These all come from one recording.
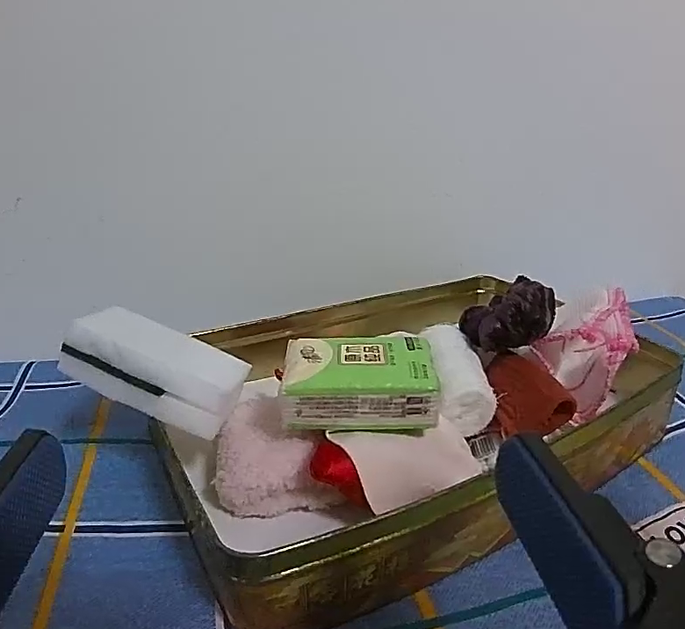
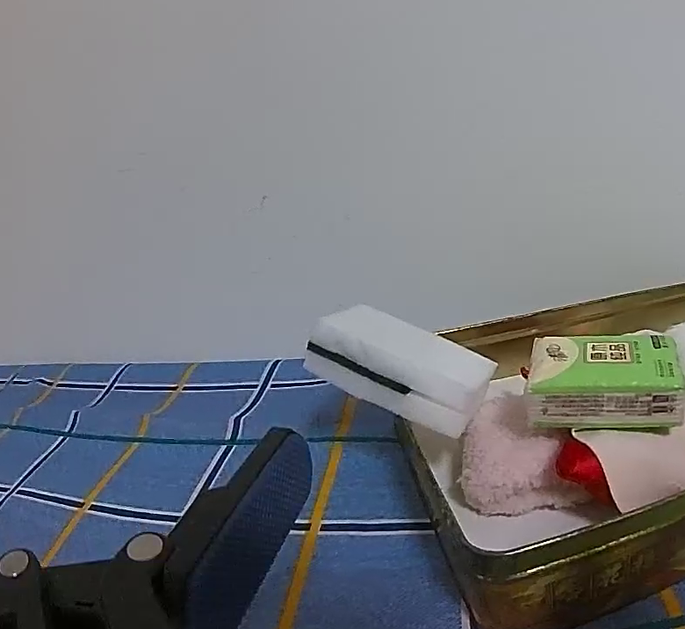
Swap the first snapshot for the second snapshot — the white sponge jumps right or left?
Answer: right
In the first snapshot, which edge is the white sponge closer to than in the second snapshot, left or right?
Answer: left
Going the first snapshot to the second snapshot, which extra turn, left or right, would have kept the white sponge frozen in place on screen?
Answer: right
